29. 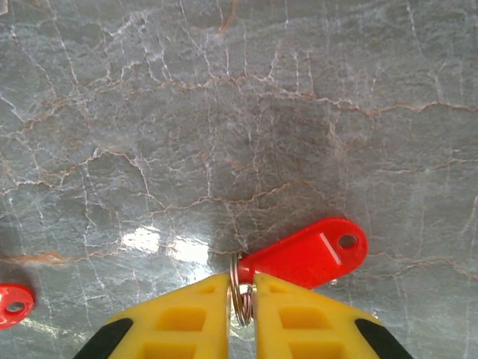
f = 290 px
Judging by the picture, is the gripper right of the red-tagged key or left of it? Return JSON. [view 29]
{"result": "left"}

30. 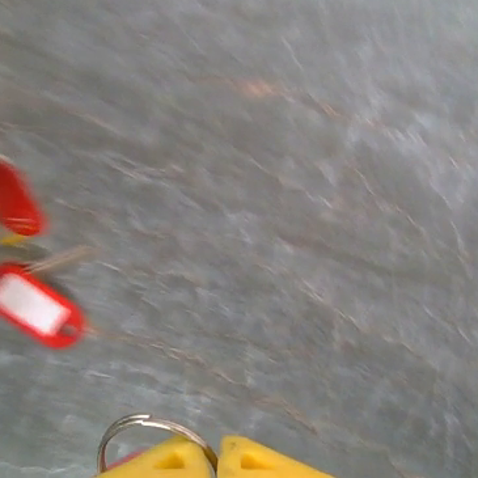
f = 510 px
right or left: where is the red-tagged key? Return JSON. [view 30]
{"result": "left"}

